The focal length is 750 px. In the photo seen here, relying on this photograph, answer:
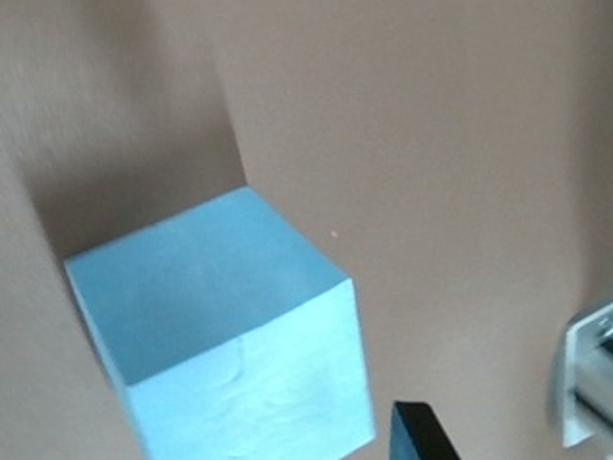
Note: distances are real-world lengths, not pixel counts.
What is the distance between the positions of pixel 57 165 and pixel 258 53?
0.216ft

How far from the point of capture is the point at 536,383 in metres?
0.368

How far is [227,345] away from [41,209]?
68 millimetres

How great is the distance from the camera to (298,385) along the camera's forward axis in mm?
197

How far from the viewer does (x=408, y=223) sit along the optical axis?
0.278m

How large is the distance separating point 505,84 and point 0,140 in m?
0.173

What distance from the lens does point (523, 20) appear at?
0.260 metres

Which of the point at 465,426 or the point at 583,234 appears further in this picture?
the point at 465,426

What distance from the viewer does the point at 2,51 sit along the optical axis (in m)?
0.178

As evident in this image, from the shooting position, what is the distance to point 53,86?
188 millimetres

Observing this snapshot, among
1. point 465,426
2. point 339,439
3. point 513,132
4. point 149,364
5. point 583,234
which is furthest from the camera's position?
point 465,426

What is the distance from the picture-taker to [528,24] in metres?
0.262

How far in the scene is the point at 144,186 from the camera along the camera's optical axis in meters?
0.216

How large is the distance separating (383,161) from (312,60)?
4.9 cm

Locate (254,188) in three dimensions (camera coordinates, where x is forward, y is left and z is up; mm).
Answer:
(236, 17, 13)

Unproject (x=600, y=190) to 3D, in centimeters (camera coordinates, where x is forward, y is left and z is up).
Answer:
(32.4, -12.0, 1.7)

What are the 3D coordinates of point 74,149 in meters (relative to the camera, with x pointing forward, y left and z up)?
(0.200, 0.064, 0.022)

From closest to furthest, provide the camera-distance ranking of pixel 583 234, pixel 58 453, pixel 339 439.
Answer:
pixel 339 439 < pixel 58 453 < pixel 583 234

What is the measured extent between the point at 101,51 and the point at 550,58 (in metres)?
0.165

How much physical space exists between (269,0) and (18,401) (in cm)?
14.4

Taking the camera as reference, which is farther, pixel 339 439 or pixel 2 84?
pixel 339 439

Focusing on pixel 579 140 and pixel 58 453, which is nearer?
pixel 58 453

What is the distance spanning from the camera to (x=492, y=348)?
337 millimetres
